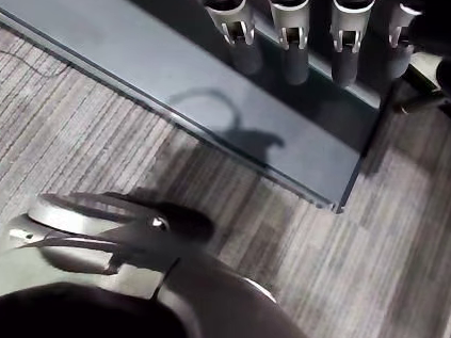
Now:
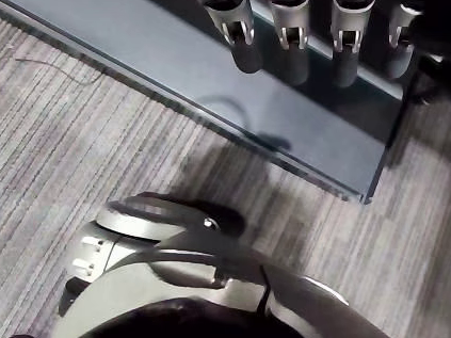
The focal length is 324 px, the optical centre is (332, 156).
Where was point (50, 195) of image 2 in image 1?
[6, 192]
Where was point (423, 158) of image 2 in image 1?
[401, 167]
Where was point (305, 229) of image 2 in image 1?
[277, 236]
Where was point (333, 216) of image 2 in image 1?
[306, 223]
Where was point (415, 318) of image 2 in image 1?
[385, 328]
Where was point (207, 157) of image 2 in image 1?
[176, 158]
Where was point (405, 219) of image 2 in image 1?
[380, 228]
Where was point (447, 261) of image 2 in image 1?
[420, 272]
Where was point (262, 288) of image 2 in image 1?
moved
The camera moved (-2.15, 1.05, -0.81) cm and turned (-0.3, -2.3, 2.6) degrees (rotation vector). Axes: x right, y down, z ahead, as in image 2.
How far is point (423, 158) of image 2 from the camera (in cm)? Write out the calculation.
Match in image 1: (401, 167)
Lens distortion: small
With the camera's turn undone = (401, 167) rotated by (0.3, 2.3, -2.6) degrees = (415, 162)
Shift in x = 415 - 423 = -8 px, too small to triangulate
Depth by eye ≈ 81.2 cm
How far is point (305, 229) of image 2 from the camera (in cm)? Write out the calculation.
Match in image 1: (277, 236)
Lens distortion: small
With the camera's turn undone = (277, 236) rotated by (0.3, 2.3, -2.6) degrees = (294, 236)
Shift in x = 294 - 305 = -11 px
Pixels from centre = 294 - 332 = -38 px
Depth = (focal length * move right - pixels from centre * move ahead) / shift = (324 * (-2.15) - (-38) * (-0.81)) / (-11) = (-696.6 - 30.78) / (-11) = -727.38 / (-11) = 66.1 cm
